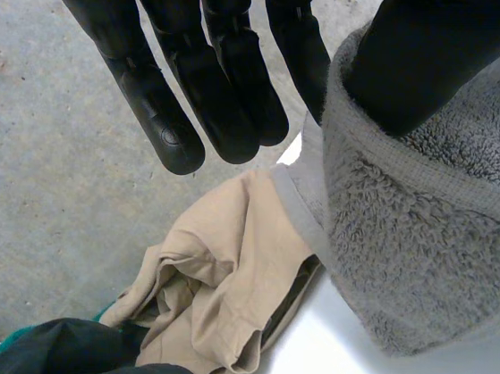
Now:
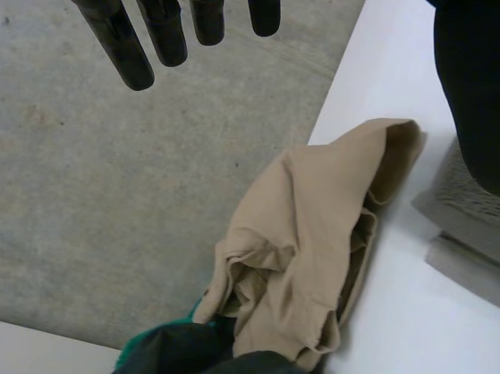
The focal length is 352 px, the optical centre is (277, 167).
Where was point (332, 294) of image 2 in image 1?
[264, 313]
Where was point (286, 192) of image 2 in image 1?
[239, 208]
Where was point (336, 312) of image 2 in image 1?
[262, 335]
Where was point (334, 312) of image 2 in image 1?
[260, 334]
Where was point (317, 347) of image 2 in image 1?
[233, 367]
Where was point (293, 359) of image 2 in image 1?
out of view
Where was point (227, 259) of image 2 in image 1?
[161, 259]
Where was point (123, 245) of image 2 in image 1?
[46, 224]
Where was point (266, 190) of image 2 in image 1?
[219, 202]
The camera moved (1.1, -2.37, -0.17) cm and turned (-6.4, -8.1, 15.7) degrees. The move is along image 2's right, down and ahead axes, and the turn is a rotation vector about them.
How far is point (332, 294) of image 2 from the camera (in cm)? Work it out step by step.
In image 1: (264, 313)
Lens distortion: small
With the camera's turn undone = (264, 313) rotated by (6.4, 8.1, -15.7) degrees = (347, 262)
Shift in y = 262 − 294 = -32 px
Pixels from centre = 262 − 167 = 95 px
Depth = (focal length × move down − pixels from centre × move ahead) / shift = (352 × (-2.37) − 95 × (-0.17)) / (-32) = (-834.24 − (-16.15)) / (-32) = -818.09 / (-32) = 25.6 cm
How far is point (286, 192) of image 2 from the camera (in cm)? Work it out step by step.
In image 1: (239, 208)
Lens distortion: small
With the camera's turn undone = (239, 208) rotated by (6.4, 8.1, -15.7) degrees = (295, 171)
Shift in y = 171 − 192 = -21 px
Pixels from centre = 171 − 167 = 4 px
Depth = (focal length × move down − pixels from centre × move ahead) / shift = (352 × (-2.37) − 4 × (-0.17)) / (-21) = (-834.24 − (-0.68)) / (-21) = -833.56 / (-21) = 39.7 cm
